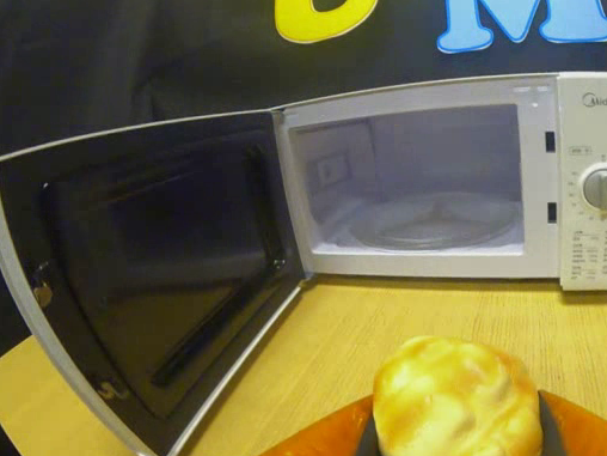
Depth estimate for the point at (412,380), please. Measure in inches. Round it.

5

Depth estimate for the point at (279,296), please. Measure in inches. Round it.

17

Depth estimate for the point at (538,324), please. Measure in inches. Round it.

12

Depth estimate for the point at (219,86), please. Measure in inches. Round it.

38

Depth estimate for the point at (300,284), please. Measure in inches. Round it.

19

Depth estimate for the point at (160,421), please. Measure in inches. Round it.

9

